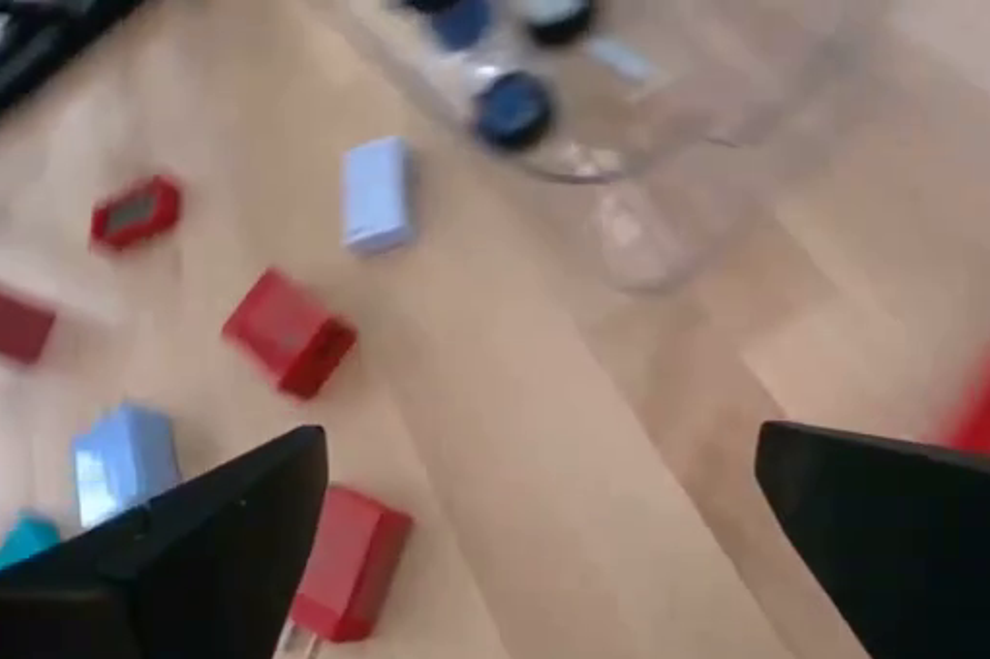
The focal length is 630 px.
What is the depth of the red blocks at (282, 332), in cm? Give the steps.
True span ~ 6.1 cm
Opposite edges: (241, 301), (332, 370)
Apparent span = sqrt((332 - 241)**2 + (370 - 301)**2) = 114 px
Distance = focal length * true span / apparent span = 630 * 6.1 / 114 = 33.7 cm
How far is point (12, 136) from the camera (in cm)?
53.6
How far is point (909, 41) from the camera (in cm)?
26.9
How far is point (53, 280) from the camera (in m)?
0.445
